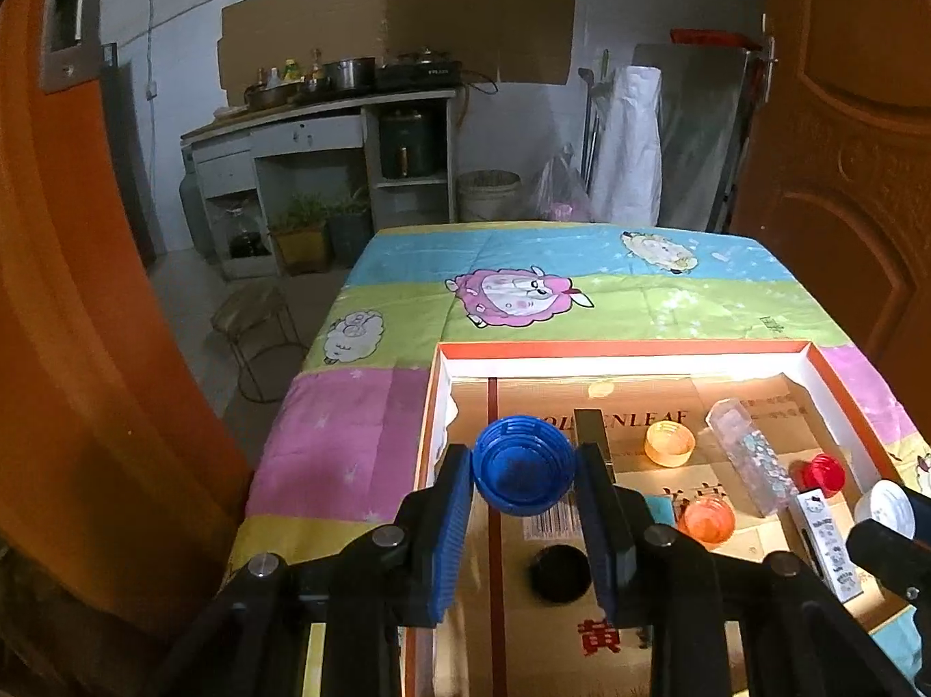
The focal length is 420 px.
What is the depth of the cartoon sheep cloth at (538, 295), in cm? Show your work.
True span ≈ 11.4 cm
Endpoints: (461, 301), (583, 293)
Span in pixels = √((583 − 461)² + (301 − 293)²) = 122 px
Distance from the camera = focal length × true span / span in pixels = 420 × 11.4 / 122 = 39.2 cm
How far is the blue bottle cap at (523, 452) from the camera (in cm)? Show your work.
True span ≈ 3.0 cm
Endpoints: (523, 415), (523, 516)
Span in pixels = 516 − 415 = 101 px
Distance from the camera = focal length × true span / span in pixels = 420 × 3.0 / 101 = 12.5 cm
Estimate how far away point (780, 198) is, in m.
0.811
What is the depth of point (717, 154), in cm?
115.3
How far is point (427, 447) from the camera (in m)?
0.219
